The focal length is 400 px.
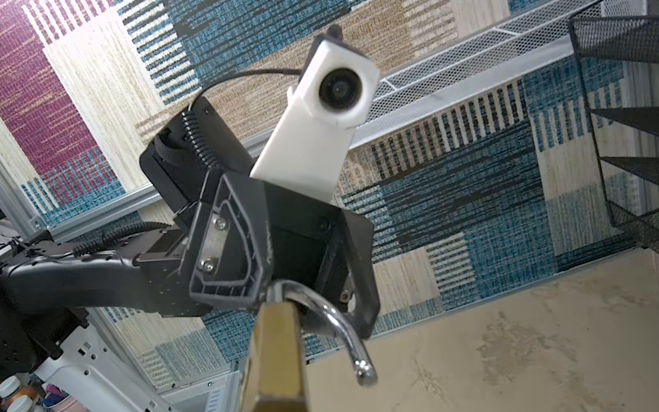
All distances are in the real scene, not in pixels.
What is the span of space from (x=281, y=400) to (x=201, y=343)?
0.814 meters

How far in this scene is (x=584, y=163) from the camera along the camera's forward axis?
73.2cm

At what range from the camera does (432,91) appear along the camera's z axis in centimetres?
62.7

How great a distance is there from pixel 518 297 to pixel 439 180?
0.741ft

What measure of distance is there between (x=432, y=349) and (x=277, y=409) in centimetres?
65.3

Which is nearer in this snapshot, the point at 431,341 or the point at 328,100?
the point at 328,100

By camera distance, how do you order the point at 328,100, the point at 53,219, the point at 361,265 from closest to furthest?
1. the point at 361,265
2. the point at 328,100
3. the point at 53,219

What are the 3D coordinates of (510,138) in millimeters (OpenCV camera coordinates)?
(289, -100, 707)

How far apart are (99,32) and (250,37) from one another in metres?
0.235

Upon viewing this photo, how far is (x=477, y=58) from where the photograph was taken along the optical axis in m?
0.619

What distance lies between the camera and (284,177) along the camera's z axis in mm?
223

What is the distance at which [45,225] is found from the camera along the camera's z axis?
681 millimetres

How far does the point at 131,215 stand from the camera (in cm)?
68.3

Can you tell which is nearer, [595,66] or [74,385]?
[74,385]

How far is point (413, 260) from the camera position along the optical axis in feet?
2.525

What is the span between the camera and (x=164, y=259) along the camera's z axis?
286 millimetres

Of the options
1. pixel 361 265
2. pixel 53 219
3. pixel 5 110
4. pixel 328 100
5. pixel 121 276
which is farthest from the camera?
pixel 53 219

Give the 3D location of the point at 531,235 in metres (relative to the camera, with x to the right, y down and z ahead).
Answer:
(0.353, 0.053, 0.768)

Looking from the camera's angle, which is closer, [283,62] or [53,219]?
[283,62]

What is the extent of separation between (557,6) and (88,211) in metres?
0.802

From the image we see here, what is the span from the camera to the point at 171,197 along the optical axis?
0.911 feet

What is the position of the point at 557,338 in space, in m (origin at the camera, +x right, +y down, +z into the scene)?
(0.321, 0.181, 0.613)

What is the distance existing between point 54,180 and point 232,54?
15.10 inches
